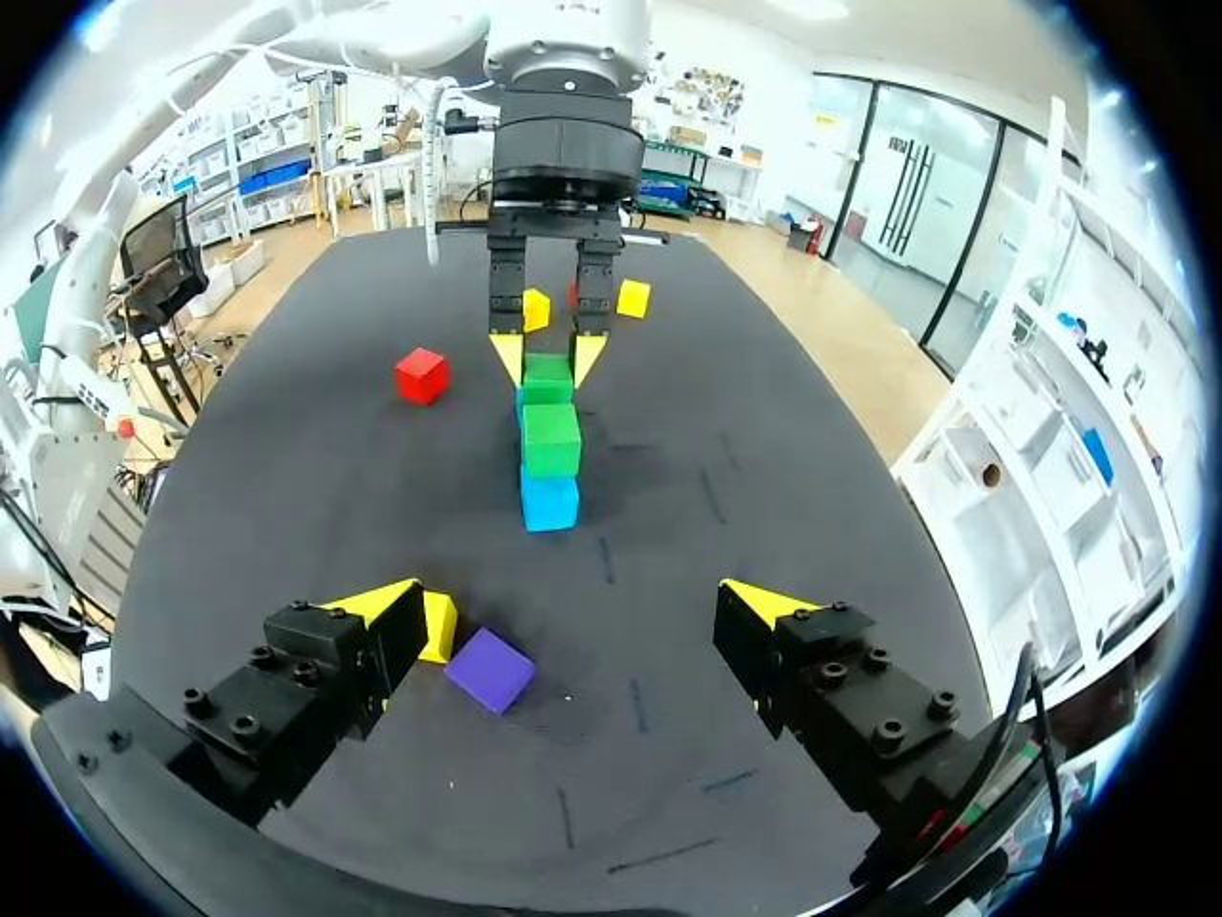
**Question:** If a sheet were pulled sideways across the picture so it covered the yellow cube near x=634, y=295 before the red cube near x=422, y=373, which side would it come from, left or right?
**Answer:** right

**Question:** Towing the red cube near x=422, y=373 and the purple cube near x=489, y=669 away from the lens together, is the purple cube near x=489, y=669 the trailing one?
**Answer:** yes

